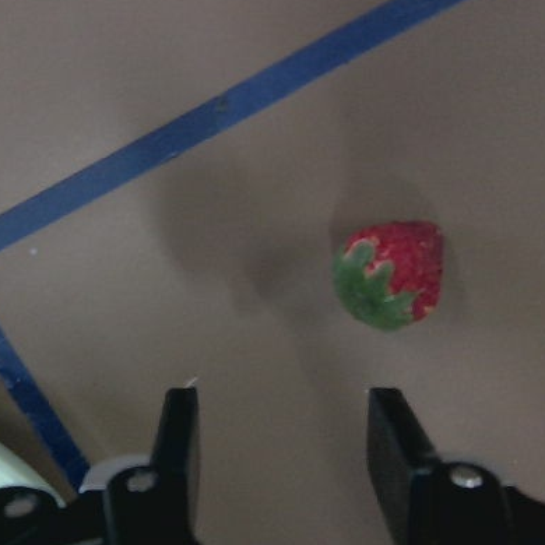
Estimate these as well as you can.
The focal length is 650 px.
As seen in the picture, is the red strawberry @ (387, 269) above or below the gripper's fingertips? above
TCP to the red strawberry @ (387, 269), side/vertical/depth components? 29 millimeters right, 33 millimeters up, 29 millimeters forward
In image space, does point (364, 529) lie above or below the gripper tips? below
